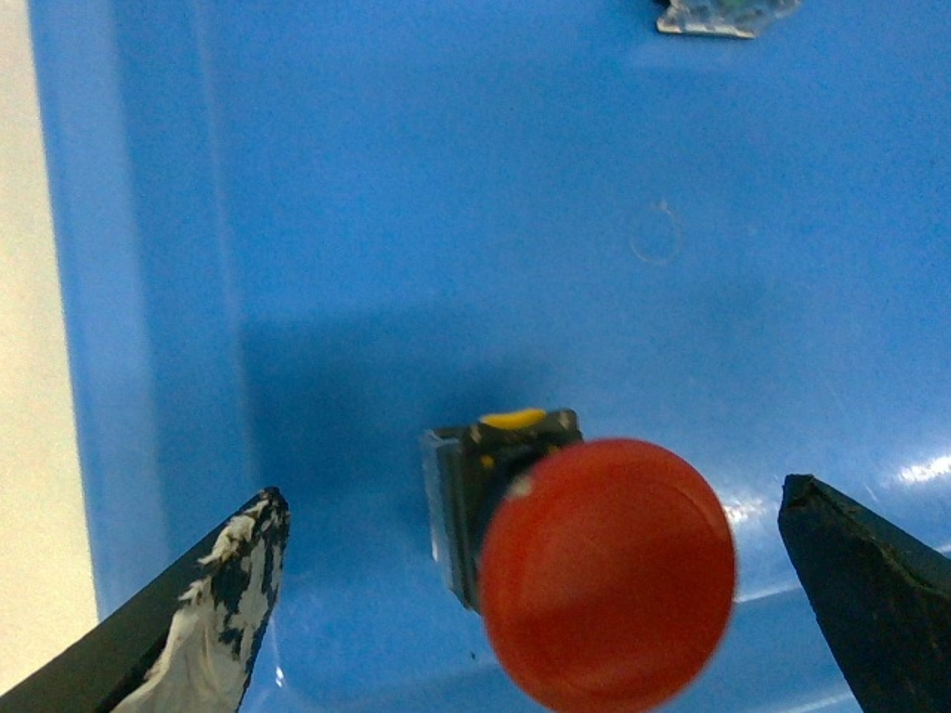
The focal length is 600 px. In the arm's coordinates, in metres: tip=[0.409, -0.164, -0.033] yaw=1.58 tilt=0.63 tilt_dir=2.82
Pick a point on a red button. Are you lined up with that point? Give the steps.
Red button: pixel (607, 591)
Spot straight below the gripper: (541, 509)
Gap right in the image ≈ 0.001 m
Gap up in the image ≈ -0.008 m
Image right, in the arm's axes = (cos(yaw), sin(yaw)) = (cos(1.58), sin(1.58)) = (-0.009, 1.000)
Image up, in the arm's axes = (-sin(yaw), cos(yaw)) = (-1.000, -0.009)
Move = gap right × image right + gap up × image up = 0.001 × (-0.009, 1.000) + (-0.008) × (-1.000, -0.009) = (0.008, 0.001) m
Target = tip + move = (0.409, -0.164) + (0.008, 0.001) = (0.417, -0.163) m
Distance to move = √(0.008² + 0.001²) = 0.008 m
Lined up (within 0.02 m)? 0.008 < 0.02, so yes
